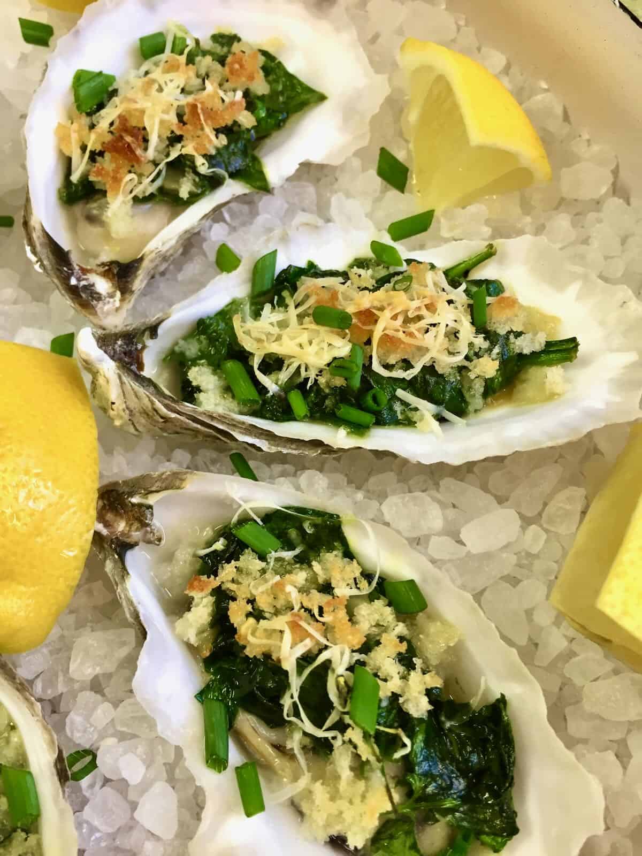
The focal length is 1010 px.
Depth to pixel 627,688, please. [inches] 7.7 in
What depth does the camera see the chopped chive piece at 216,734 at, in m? 0.178 m
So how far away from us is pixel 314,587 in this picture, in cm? 18.3 cm
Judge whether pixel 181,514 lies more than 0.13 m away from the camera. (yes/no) yes
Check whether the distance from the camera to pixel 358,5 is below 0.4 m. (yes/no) yes
